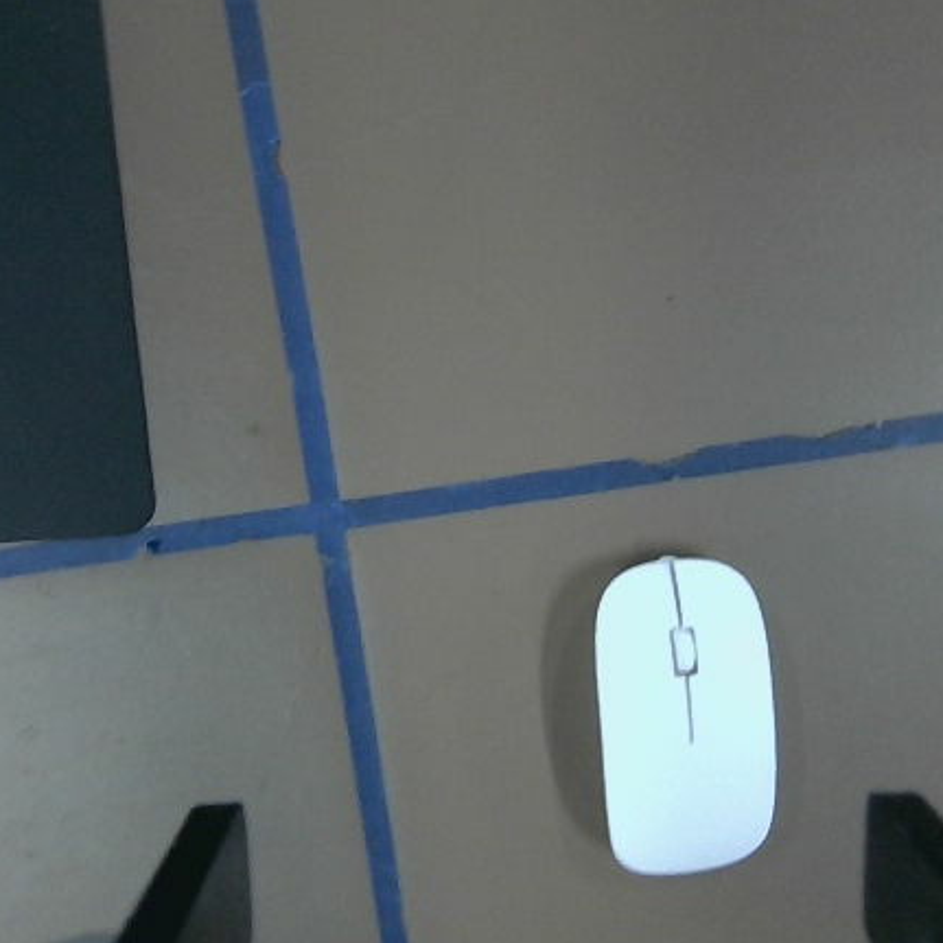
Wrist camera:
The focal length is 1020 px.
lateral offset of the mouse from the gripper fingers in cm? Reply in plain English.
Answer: About 5.6 cm to the right, I think.
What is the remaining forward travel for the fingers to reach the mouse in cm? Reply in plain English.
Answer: Roughly 16.6 cm.
